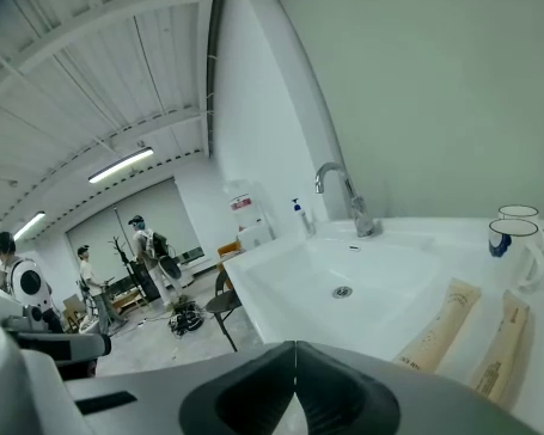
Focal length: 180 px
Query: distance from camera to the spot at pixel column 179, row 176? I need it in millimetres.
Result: 4281 mm from the camera.
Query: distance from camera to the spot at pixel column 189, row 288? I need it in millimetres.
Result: 3436 mm from the camera.
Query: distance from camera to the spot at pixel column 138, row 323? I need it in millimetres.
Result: 2488 mm from the camera.
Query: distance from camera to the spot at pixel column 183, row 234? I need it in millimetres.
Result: 4308 mm from the camera.
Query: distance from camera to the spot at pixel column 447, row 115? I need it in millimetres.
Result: 358 mm from the camera.
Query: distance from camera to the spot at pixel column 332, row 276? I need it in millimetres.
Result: 634 mm from the camera.
